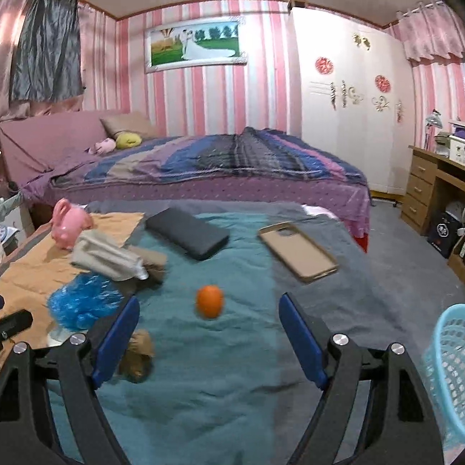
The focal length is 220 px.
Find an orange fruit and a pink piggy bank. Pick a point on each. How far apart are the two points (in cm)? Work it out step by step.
Orange fruit: pixel (210, 301), depth ~ 23.3 cm
Pink piggy bank: pixel (67, 223), depth ~ 34.3 cm
Offset in the image plane ~ 27.4 cm
Depth offset = 34.3 - 23.3 = 11.0 cm
Total distance = sqrt(offset in the image plane**2 + depth offset**2) = sqrt(27.4**2 + 11.0**2) = 29.5 cm
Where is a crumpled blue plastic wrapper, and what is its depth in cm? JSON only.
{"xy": [84, 302], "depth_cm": 18.3}
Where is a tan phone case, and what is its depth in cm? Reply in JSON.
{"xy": [298, 250], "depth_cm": 32.1}
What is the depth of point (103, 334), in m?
0.075
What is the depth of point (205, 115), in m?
2.482
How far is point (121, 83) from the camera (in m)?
2.343
